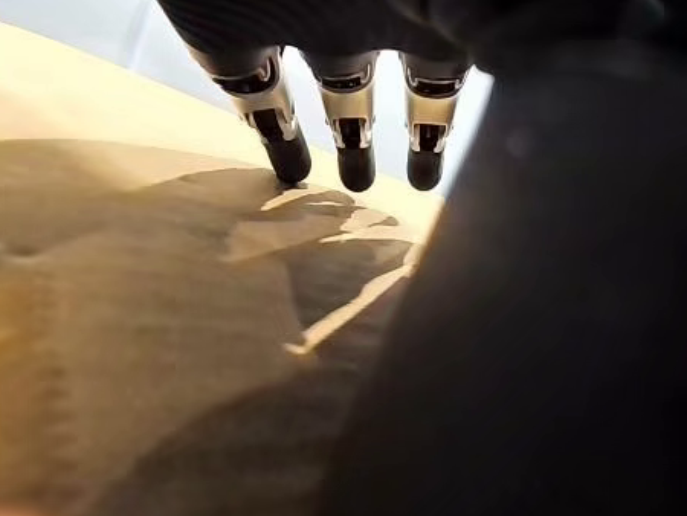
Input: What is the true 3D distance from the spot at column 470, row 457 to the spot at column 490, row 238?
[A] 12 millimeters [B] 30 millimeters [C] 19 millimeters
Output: B
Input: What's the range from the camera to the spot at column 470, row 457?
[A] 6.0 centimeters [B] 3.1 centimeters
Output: A
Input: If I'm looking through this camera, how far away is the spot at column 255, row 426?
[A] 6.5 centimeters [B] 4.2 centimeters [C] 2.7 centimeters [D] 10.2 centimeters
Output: D
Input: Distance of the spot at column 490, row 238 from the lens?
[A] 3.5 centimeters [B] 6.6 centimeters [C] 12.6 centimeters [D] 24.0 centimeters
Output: B
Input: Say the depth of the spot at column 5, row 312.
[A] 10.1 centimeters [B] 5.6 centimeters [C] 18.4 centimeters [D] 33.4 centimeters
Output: A
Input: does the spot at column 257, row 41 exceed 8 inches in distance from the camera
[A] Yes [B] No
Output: B
